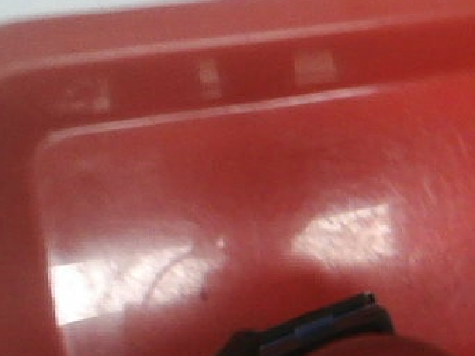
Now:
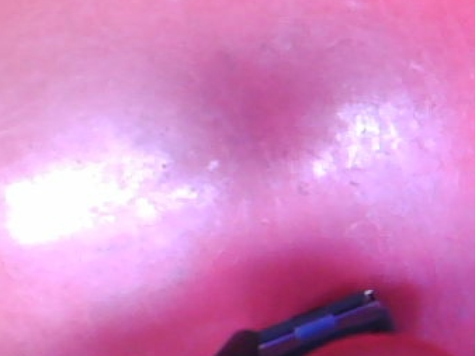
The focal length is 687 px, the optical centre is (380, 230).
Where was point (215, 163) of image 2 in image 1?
out of view
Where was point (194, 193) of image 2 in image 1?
out of view
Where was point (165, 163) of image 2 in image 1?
out of view
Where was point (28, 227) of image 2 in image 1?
out of view
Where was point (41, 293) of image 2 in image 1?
out of view
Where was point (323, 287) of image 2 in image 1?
out of view
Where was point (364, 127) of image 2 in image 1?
out of view
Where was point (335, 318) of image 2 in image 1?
on the gripper
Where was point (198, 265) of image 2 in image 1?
out of view
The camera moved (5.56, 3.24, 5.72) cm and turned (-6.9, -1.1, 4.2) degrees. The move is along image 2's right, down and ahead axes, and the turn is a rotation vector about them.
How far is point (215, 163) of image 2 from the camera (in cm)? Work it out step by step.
Same point in image 1: out of view, so can't triangulate
Depth ≈ 15.7 cm
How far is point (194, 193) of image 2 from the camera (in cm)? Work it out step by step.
Same point in image 1: out of view, so can't triangulate
Depth ≈ 15.7 cm
